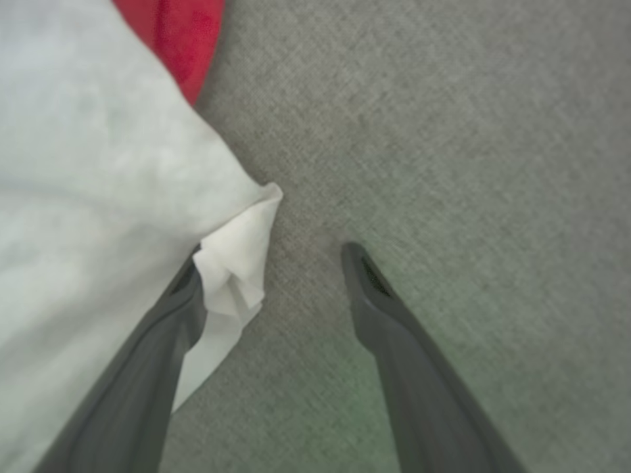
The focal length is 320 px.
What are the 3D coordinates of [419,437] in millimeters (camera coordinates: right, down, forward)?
(19, 37, 60)

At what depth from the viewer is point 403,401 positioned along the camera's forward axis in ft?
0.22

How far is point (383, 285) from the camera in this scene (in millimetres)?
88

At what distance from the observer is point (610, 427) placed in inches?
4.26

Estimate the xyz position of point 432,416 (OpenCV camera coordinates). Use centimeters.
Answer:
(2.2, 3.3, 6.2)

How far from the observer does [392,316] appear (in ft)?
0.26

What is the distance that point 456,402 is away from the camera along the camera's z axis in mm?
62

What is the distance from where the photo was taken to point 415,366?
7.0cm

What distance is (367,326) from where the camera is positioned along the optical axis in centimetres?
8.4

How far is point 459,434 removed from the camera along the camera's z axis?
5.8cm

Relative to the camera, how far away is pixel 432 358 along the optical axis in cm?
7.0
